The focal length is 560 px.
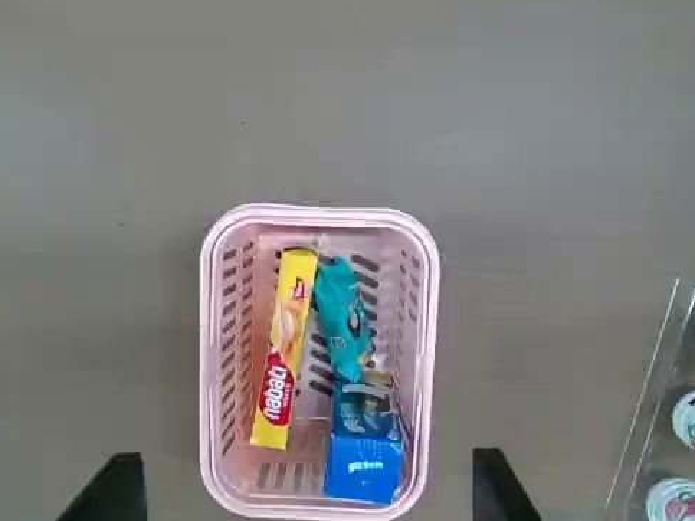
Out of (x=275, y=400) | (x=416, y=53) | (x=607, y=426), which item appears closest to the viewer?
(x=275, y=400)

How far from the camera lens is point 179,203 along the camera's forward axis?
608 millimetres

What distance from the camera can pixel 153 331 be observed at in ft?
2.060

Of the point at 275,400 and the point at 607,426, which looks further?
the point at 607,426

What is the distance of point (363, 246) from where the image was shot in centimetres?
61.1

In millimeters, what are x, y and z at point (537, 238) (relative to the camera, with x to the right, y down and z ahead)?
(207, -25, 610)

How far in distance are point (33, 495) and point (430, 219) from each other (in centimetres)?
56.7

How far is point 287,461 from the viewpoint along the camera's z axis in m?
0.562

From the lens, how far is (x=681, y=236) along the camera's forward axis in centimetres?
60.7

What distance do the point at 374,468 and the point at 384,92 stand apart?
0.374m

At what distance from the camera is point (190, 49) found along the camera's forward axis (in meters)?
0.586

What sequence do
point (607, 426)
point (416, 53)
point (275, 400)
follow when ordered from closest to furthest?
point (275, 400) < point (416, 53) < point (607, 426)

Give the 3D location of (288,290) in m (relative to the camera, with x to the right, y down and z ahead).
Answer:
(-0.055, 0.027, 0.521)

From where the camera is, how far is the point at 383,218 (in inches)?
17.91

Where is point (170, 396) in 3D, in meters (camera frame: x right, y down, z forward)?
(-0.203, 0.156, 0.638)

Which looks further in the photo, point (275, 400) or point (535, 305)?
point (535, 305)

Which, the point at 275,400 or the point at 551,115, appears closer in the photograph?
the point at 275,400

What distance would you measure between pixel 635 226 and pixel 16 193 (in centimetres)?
67.9

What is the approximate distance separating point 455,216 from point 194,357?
1.088 feet

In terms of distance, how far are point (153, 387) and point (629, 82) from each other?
24.44 inches

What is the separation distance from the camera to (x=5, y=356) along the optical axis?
2.074ft

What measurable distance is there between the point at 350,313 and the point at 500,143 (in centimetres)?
24.2

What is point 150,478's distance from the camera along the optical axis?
651mm
